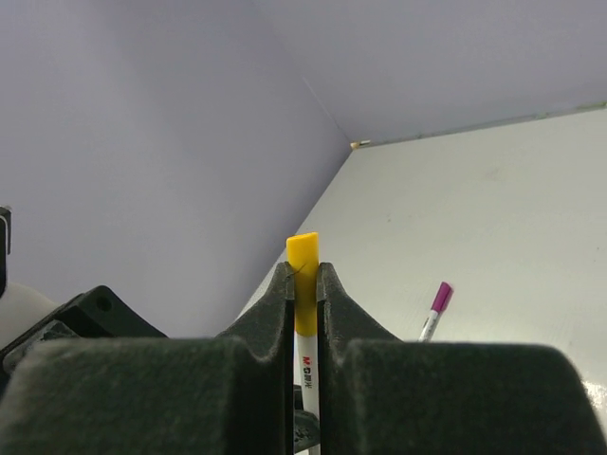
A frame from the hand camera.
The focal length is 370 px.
Give the distance from the end effector fingertips to the yellow cap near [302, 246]. Answer in a sentence.
=> Measured at the fingertips, my distance to the yellow cap is 1.7cm.
